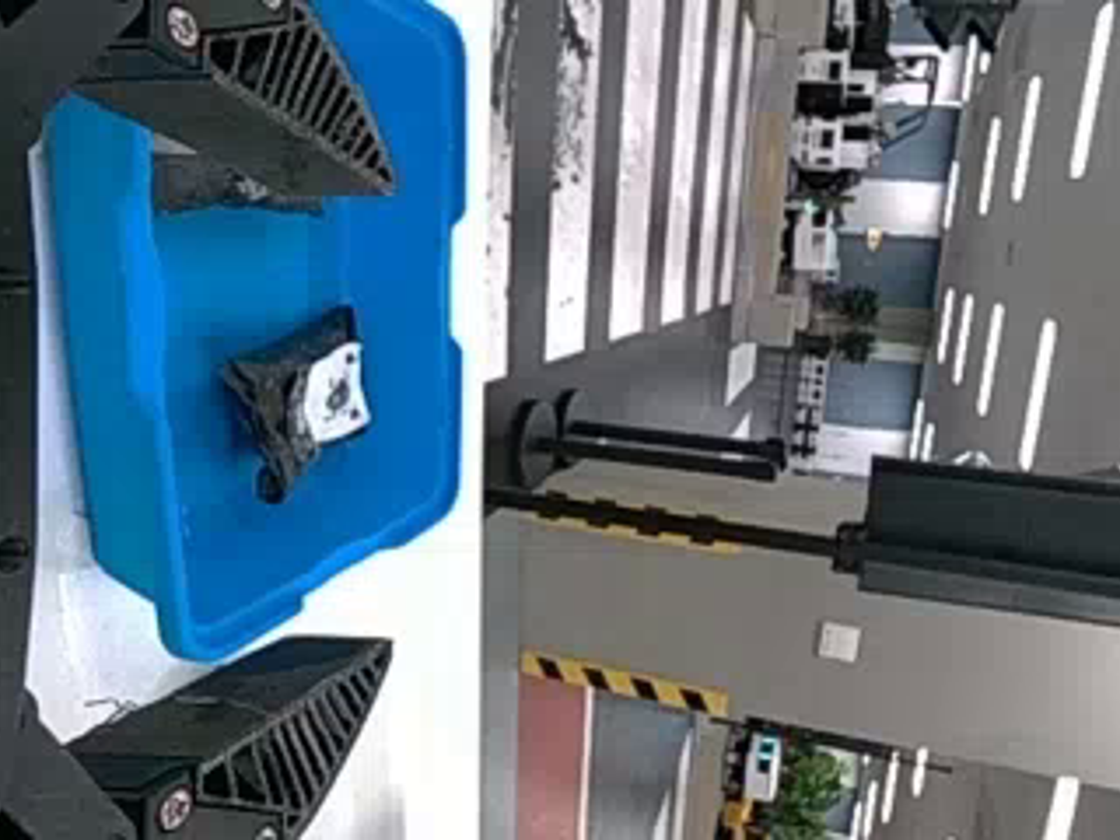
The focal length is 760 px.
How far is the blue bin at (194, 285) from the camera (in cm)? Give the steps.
True span ≈ 21.0 cm
Edges: (68, 330), (446, 330)
Apparent span = 446 - 68 = 378 px
Distance from the camera = focal length * true span / apparent span = 760 * 21.0 / 378 = 42.2 cm
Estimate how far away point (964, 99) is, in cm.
1033.0
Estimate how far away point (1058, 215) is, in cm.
635.5
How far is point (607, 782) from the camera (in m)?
4.48
